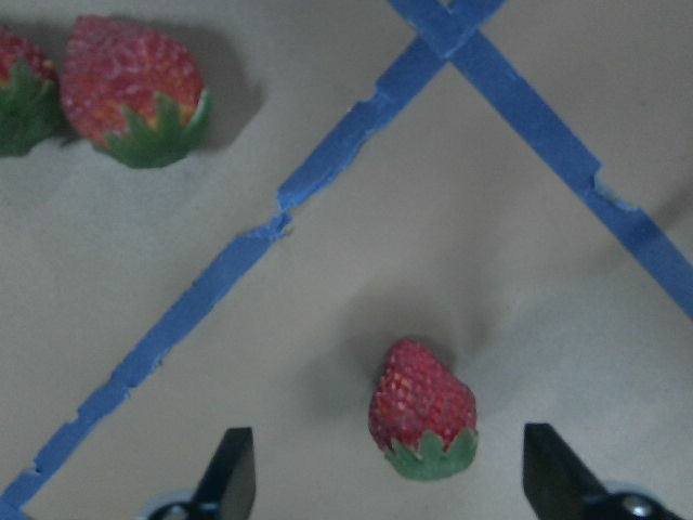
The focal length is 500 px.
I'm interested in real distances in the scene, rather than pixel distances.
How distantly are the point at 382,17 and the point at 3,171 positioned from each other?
0.371ft

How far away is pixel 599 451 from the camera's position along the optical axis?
170 millimetres

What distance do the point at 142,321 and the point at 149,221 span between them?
3.4 centimetres

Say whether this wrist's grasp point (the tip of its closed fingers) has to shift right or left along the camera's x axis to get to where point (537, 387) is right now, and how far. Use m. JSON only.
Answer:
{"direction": "right", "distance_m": 0.049}

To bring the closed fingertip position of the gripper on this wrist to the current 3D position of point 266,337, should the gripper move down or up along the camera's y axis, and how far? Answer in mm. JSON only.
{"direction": "up", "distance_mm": 34}

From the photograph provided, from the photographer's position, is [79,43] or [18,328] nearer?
[79,43]

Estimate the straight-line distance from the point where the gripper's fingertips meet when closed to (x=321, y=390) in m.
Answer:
0.027

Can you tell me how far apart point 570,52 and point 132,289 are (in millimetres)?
139

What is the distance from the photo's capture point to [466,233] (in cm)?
14.3

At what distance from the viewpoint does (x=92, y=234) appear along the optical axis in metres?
0.148

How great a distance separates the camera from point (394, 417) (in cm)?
14.0

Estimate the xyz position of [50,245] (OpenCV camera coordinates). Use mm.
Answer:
(-89, -5, 150)

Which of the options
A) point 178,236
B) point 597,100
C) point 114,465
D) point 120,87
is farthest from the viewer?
point 114,465

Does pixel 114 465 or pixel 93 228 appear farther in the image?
pixel 114 465

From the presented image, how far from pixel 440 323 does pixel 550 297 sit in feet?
0.109

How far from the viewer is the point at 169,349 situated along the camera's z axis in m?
0.163

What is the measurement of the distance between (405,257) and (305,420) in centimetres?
6.9

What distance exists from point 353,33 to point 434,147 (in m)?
0.035

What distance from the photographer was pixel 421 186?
0.138 meters

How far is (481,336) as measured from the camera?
15.6 centimetres

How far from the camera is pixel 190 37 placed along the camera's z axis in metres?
0.126

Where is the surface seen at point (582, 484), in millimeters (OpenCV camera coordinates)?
(53, 50, 114)

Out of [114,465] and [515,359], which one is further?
[114,465]

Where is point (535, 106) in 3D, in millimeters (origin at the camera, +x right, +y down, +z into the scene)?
(48, -40, 128)

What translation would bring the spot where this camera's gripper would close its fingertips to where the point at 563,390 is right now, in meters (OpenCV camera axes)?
(0.057, -0.016, 0.001)

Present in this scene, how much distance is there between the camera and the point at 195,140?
0.120 metres

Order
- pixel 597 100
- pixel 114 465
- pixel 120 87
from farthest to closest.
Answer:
pixel 114 465 > pixel 597 100 > pixel 120 87
